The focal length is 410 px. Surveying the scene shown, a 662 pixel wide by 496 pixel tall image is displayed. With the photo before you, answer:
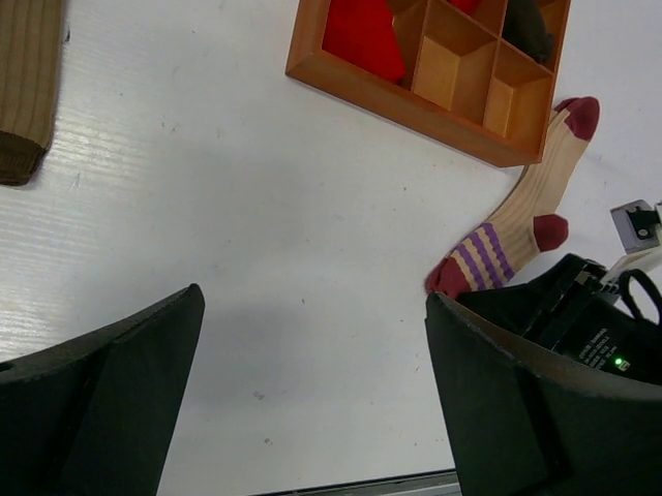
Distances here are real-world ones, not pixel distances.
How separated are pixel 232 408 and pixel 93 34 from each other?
0.282m

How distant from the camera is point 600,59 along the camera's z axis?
0.523 meters

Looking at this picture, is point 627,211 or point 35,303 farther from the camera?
point 627,211

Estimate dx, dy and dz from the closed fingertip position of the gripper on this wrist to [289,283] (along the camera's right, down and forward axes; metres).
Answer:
(-0.027, 0.010, 0.186)

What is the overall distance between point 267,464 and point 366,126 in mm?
303

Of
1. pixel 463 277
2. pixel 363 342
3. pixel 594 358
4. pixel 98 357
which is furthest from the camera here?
pixel 463 277

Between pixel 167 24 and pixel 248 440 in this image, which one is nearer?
pixel 167 24

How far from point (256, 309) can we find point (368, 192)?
5.64 inches

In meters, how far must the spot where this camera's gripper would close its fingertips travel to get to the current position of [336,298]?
0.210

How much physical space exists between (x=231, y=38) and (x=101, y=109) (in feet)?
0.347

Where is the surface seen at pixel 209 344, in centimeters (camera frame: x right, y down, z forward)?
(-9.1, 7.2, 30.7)

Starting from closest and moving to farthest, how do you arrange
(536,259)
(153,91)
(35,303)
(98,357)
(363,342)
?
(98,357) < (35,303) < (153,91) < (363,342) < (536,259)

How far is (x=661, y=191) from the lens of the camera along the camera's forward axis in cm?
62.4

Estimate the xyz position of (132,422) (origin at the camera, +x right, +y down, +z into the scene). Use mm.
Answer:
(-48, 42, 98)

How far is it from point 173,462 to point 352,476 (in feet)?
0.556

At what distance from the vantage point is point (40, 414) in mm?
67

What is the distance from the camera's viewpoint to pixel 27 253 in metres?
0.249

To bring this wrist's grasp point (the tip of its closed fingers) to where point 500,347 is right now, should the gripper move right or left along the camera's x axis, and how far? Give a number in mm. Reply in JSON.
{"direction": "right", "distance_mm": 45}

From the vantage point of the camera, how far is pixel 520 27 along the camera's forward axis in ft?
1.261

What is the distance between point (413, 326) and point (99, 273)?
0.279m

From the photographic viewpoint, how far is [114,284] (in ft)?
0.898

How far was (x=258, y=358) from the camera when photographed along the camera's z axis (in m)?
0.327

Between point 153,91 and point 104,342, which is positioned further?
point 153,91

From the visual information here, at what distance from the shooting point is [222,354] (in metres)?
0.314

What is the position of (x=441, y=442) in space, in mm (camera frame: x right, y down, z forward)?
(120, 207, 433)

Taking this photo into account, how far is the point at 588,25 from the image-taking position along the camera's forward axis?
1.654 feet

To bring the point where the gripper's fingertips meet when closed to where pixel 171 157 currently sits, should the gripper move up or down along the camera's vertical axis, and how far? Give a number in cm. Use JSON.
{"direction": "up", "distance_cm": 8.3}
